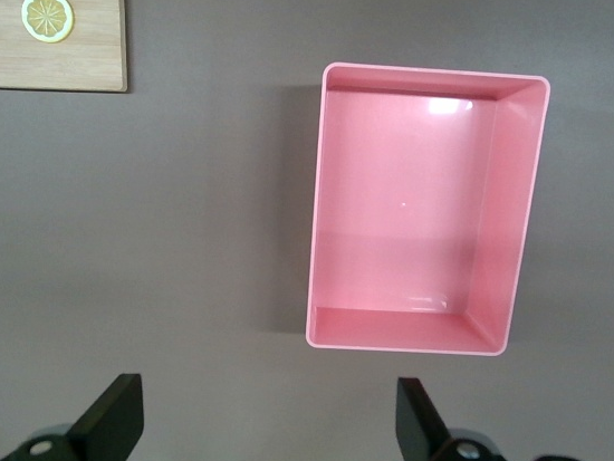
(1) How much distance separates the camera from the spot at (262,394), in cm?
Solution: 63 cm
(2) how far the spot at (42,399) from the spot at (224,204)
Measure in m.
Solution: 0.41 m
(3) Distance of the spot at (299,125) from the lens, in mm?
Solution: 551 mm
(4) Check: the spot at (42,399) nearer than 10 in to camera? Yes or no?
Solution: No
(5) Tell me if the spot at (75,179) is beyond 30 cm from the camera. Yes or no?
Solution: Yes
